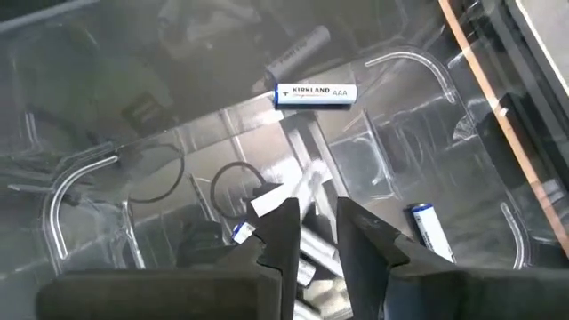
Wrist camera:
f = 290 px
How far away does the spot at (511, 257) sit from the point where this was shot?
15.1 centimetres.
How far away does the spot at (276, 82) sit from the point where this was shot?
16.5 centimetres.
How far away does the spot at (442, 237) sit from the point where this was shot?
14.3 centimetres.
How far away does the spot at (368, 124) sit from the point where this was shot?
16.1 centimetres.
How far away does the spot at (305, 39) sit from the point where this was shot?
17.0 centimetres.
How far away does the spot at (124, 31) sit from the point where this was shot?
16.6 centimetres.
